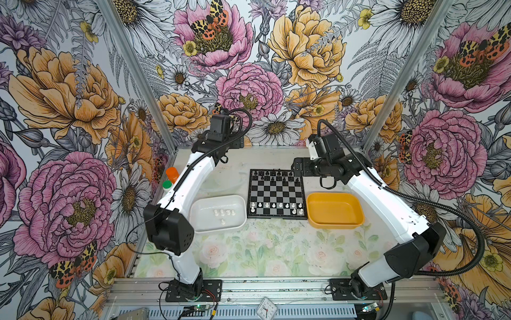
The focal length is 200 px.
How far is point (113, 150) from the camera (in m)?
0.778
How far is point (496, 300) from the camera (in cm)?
58.4
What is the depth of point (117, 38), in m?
0.796
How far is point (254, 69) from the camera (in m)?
0.935
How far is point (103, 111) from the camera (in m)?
0.727
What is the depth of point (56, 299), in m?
0.557
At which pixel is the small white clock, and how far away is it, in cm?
(266, 310), 69.5 cm
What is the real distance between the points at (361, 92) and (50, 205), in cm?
126.6
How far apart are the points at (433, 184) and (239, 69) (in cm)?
94.7
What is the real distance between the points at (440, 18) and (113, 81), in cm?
126.2
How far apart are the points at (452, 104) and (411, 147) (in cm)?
23.5
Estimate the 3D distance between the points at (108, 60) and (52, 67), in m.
0.246
